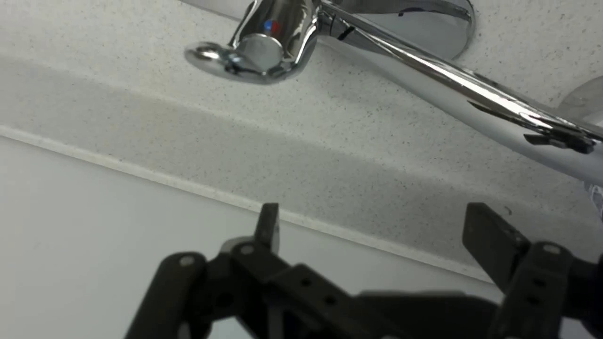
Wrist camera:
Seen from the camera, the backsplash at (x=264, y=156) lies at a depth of 33.0 cm.
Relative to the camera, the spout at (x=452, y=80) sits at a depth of 18.7 cm.
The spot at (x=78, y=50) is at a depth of 35.2 cm.
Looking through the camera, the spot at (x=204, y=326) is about 10.9 cm away.
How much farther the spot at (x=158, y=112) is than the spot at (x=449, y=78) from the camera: 16.2 cm.
